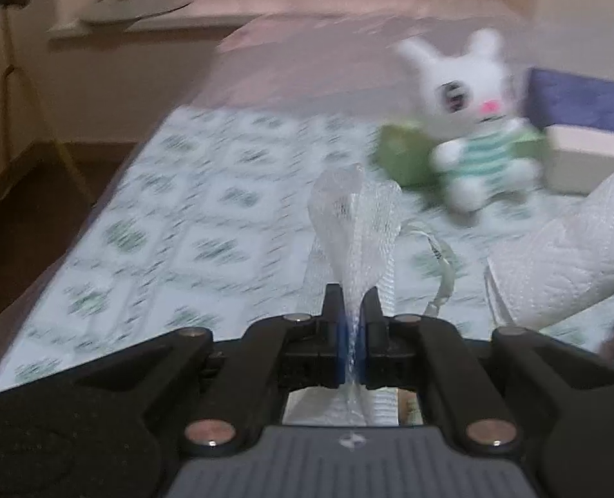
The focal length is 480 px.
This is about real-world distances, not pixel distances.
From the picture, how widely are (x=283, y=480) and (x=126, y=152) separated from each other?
1.63 m

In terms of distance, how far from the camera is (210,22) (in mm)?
1230

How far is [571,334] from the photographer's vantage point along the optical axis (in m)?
0.35

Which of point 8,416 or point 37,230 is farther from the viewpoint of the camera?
point 37,230

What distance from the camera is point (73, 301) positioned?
1.241 ft

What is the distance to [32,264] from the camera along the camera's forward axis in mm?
1181

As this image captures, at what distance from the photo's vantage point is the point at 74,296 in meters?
0.38

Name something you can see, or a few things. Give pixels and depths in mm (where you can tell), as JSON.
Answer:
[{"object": "clear mesh bag", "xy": [355, 221]}, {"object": "white plush rabbit", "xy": [471, 118], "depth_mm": 435}, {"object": "green box", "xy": [404, 157], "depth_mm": 502}, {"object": "patterned bed cover", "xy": [211, 208], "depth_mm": 485}]

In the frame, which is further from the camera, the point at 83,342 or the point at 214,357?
the point at 83,342

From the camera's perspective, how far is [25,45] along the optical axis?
120.9cm

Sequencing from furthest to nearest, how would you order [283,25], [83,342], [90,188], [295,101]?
[90,188]
[283,25]
[295,101]
[83,342]

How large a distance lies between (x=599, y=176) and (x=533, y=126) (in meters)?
0.14

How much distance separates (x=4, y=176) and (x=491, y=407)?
1.69m

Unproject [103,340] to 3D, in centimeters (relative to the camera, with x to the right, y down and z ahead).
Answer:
(-16.0, 7.5, 35.3)

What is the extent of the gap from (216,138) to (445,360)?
1.803 feet

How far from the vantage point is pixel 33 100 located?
1234mm

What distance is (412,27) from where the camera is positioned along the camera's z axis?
100.8 cm

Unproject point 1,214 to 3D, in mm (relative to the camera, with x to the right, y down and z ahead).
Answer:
(-1002, -74, 1345)
